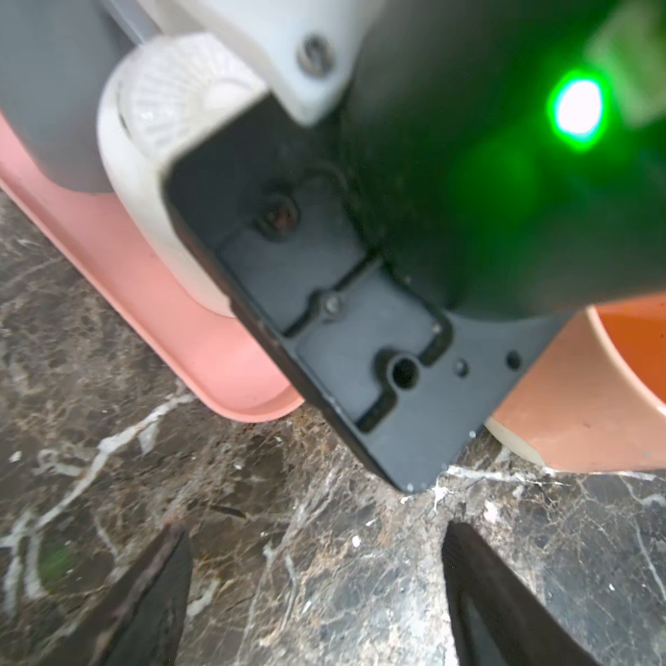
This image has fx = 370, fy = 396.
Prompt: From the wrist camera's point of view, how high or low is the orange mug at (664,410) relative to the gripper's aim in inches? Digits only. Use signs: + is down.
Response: -0.8

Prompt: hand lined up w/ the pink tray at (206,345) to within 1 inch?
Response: no

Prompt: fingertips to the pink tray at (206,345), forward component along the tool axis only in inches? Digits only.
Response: 4.2

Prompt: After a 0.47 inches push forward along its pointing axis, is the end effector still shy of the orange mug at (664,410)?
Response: yes

